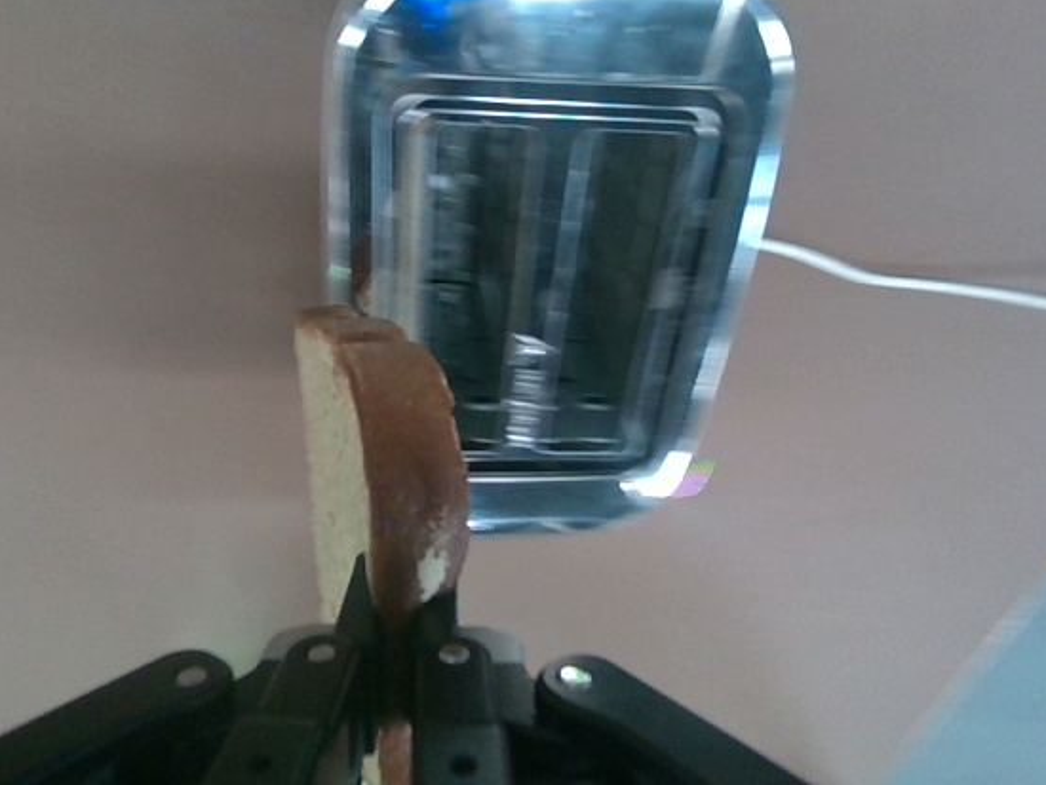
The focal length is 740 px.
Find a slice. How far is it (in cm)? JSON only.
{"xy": [387, 464], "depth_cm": 13.9}
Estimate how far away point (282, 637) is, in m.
0.128
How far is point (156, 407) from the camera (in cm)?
50.8
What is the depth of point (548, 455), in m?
0.317
